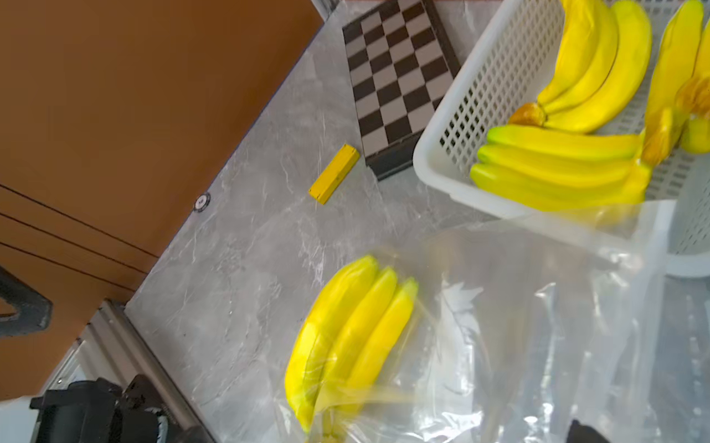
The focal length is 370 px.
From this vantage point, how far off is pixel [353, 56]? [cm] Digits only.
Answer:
63.6
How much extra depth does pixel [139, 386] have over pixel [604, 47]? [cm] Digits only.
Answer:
21.5
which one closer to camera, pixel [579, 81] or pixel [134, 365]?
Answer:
pixel [579, 81]
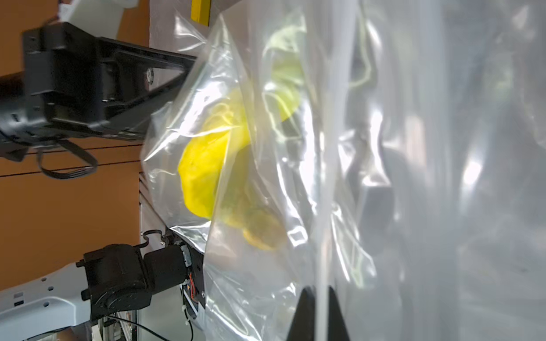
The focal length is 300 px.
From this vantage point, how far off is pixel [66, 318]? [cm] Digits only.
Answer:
46.0
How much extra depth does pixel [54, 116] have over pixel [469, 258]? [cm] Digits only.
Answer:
5.1
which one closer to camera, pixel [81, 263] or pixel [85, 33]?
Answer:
pixel [85, 33]
